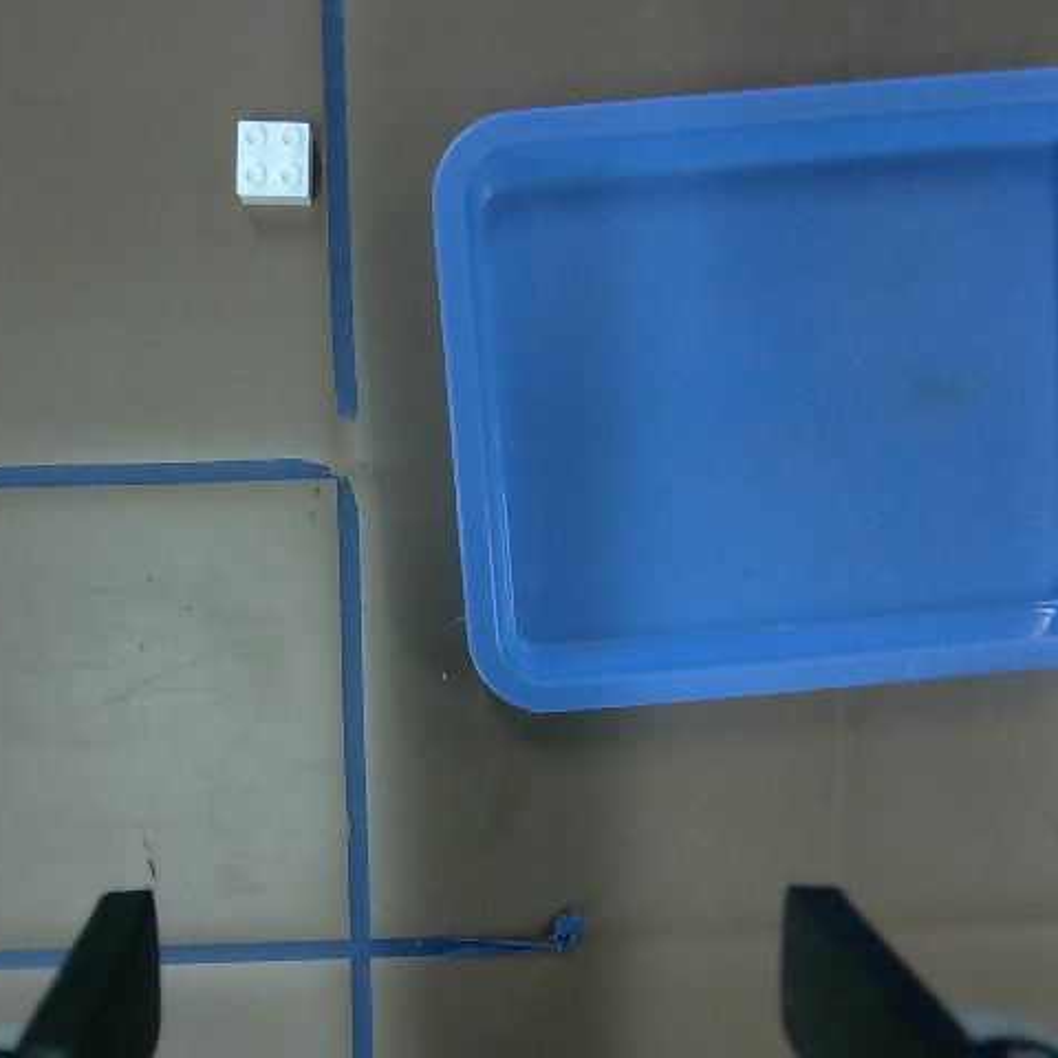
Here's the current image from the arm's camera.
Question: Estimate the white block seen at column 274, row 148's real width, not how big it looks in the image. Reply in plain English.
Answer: To fit around the white block seen at column 274, row 148, the fingers should spread 33 millimeters.

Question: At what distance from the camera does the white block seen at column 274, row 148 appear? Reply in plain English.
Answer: The estimated depth of the white block seen at column 274, row 148 from the camera is 453 millimeters.

